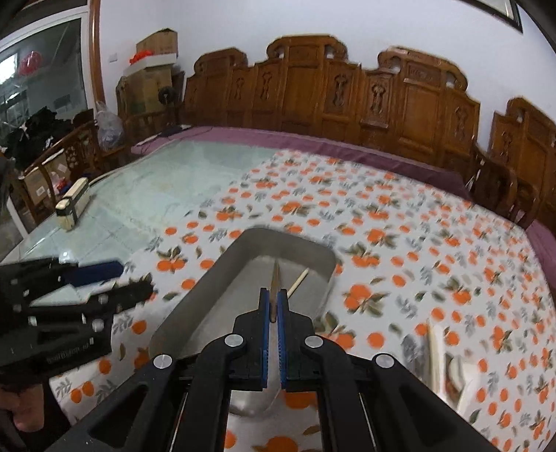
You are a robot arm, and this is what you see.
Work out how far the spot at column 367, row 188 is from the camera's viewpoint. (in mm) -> 496 mm
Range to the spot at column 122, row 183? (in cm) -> 57.4 cm
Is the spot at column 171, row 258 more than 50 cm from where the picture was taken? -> no
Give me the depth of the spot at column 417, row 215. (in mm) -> 413 mm
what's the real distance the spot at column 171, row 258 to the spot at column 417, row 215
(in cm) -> 47.2 cm
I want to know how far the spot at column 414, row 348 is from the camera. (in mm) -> 198 mm
